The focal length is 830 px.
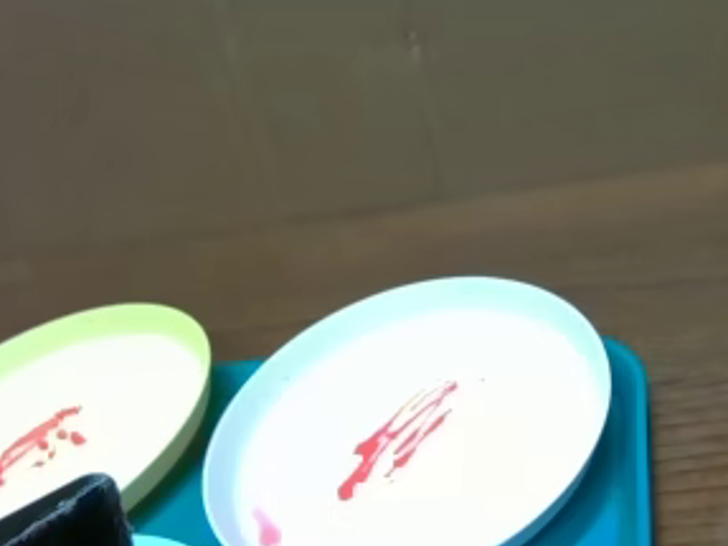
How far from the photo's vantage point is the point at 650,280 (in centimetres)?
45.8

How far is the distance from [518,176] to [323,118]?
0.520 feet

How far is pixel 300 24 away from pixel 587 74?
216 millimetres

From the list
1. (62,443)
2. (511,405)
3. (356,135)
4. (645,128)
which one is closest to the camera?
(511,405)

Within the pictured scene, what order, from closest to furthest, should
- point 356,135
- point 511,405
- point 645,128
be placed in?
point 511,405
point 645,128
point 356,135

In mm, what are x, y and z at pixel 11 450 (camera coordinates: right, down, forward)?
(-182, 92, 480)

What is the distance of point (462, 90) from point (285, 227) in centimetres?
18.7

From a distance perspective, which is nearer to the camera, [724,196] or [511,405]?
[511,405]

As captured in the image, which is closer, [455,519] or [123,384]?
[455,519]

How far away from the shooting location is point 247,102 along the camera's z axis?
0.664 meters

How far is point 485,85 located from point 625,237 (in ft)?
0.541

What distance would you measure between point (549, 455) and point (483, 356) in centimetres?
7.7

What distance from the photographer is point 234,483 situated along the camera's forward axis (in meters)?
0.389

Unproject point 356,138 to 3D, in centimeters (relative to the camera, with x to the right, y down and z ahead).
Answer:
(-0.5, -10.6, 65.1)

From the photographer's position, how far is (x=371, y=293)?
0.551m

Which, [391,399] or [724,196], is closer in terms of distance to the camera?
[391,399]

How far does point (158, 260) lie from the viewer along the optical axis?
70.8 cm

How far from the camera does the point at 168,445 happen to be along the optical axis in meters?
0.417

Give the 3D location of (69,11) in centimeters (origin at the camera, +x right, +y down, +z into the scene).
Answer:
(-22.3, -20.2, 67.0)

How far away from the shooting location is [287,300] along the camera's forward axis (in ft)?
1.886

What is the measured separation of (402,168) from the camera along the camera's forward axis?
0.652m

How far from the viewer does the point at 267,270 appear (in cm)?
62.6

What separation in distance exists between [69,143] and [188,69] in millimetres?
133
